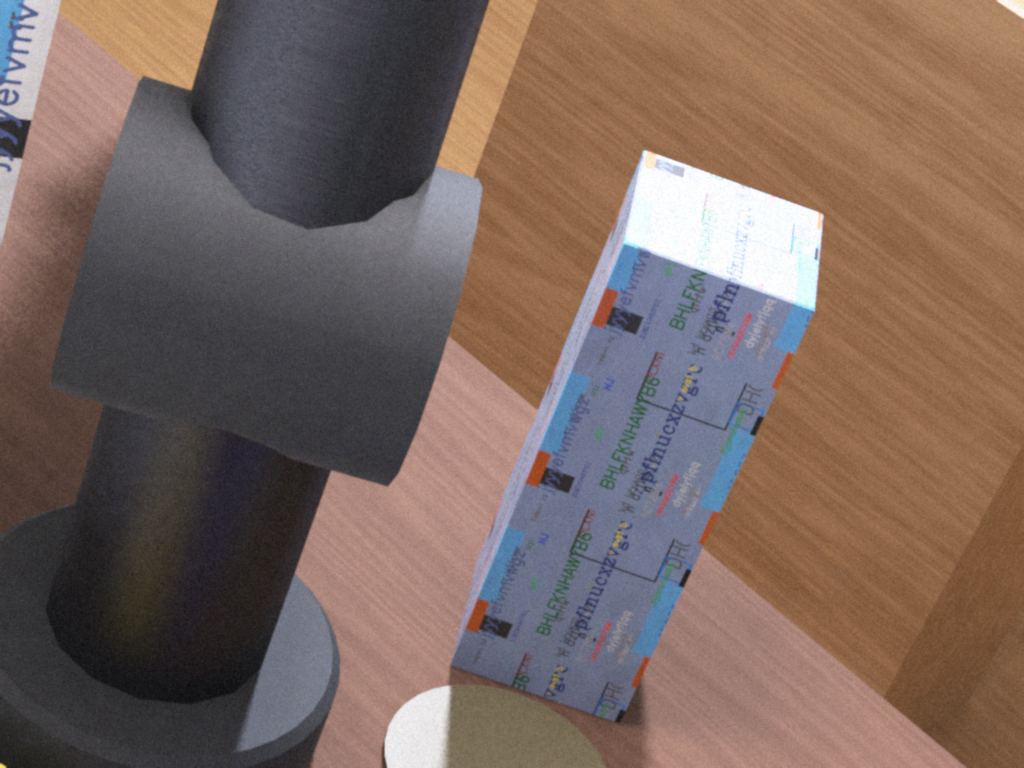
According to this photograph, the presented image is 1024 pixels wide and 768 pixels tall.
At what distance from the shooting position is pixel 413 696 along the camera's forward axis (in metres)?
1.003

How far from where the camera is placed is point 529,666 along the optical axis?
3.336 feet

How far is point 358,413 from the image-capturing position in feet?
2.675

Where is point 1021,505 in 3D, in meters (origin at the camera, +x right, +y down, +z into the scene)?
(0.419, 0.100, 2.166)

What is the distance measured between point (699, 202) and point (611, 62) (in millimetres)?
1296

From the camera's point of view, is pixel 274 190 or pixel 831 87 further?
pixel 831 87

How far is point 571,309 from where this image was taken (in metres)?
2.327

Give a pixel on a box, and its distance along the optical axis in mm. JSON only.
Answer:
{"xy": [639, 435], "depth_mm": 949}

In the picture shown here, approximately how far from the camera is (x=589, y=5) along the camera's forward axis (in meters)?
2.220

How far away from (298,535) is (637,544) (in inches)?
5.79

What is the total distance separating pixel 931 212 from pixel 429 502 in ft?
3.403

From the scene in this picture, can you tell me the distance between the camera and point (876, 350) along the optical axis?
2124 millimetres

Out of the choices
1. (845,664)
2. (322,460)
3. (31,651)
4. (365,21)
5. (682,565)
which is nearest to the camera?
(365,21)

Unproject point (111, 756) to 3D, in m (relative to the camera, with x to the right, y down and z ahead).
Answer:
(-0.135, 0.125, 0.885)

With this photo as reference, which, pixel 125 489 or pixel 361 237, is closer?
pixel 361 237

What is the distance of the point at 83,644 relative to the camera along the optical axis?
2.968 feet

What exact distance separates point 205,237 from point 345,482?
0.306m

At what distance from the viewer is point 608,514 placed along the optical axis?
97.1cm
